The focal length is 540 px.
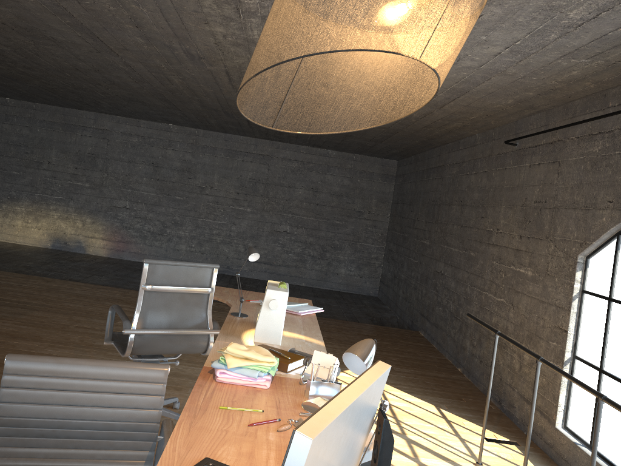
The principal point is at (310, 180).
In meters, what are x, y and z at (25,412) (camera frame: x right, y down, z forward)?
(-0.85, 0.69, 1.60)

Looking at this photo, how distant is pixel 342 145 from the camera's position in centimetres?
916

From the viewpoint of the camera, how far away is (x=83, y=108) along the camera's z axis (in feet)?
31.5

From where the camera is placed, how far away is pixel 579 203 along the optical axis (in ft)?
12.3

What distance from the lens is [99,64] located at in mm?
5427

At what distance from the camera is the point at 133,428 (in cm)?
169

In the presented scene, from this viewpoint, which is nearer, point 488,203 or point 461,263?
point 488,203

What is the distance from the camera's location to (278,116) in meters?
1.25

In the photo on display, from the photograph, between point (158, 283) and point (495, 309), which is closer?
point (158, 283)

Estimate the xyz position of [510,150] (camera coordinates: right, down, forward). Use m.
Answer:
(1.89, -0.29, 5.07)

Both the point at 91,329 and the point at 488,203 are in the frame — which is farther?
the point at 488,203

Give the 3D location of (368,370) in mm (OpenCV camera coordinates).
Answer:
(119, 388, 1096)

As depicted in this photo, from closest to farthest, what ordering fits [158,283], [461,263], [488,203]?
1. [158,283]
2. [488,203]
3. [461,263]

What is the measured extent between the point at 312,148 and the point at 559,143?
6249 mm

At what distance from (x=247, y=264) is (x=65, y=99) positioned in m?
4.23

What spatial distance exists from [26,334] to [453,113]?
4.28 m

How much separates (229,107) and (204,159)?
3322mm

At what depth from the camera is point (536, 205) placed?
438 centimetres

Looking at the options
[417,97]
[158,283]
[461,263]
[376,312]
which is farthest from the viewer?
[376,312]

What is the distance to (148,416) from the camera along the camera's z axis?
66.8 inches

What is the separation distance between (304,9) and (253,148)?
9.22m

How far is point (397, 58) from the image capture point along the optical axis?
1214 millimetres

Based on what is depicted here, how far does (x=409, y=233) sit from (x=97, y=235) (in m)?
5.66
